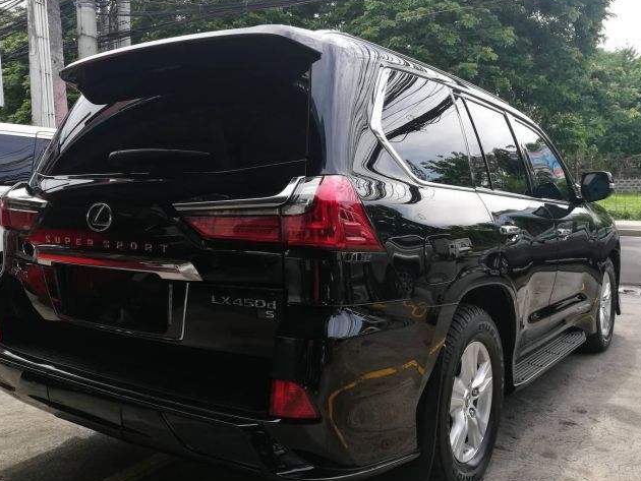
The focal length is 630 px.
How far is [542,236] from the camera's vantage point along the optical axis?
3.38 metres

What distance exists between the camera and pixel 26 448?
3.01 metres

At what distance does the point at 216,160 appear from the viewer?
211 centimetres

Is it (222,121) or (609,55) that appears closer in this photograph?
(222,121)

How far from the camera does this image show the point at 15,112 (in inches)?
966

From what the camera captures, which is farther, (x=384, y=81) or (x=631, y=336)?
(x=631, y=336)

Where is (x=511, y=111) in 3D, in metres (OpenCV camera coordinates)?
(1.13, -0.76, 3.73)

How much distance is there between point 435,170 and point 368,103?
49cm

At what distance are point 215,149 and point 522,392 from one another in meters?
2.86

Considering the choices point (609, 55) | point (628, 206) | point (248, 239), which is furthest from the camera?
point (609, 55)

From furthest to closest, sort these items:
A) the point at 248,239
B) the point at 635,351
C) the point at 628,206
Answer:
the point at 628,206 > the point at 635,351 > the point at 248,239

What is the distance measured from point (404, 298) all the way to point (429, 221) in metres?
0.35

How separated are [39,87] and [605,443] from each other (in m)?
11.9

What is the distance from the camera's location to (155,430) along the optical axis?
1.94 m

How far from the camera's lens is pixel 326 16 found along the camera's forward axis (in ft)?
62.4

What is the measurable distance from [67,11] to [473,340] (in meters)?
18.7

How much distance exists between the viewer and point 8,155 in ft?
16.6

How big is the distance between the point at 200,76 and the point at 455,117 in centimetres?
124

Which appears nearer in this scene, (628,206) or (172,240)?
(172,240)

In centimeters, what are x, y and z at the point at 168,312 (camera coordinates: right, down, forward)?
(-50, 24, 206)

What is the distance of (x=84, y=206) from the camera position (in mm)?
2231

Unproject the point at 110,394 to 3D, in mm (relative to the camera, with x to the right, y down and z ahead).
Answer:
(-697, 510, 2054)

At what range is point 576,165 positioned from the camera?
27809 mm
